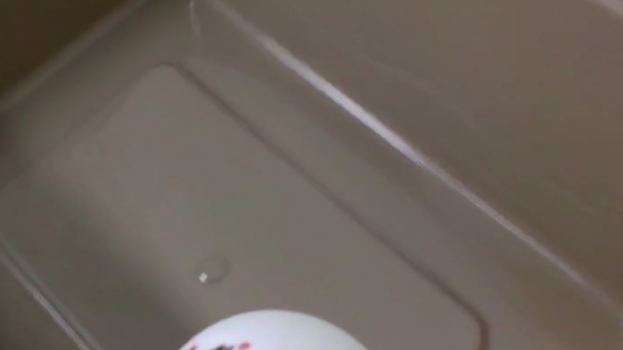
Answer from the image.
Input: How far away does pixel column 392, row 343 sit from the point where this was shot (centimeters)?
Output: 25.4
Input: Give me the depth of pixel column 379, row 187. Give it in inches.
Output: 11.2
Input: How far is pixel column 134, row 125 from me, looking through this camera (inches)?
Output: 12.1
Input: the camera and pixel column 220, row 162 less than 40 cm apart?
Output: yep
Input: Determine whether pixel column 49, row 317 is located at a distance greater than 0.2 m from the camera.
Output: yep
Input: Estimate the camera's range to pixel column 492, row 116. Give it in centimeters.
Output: 26.4
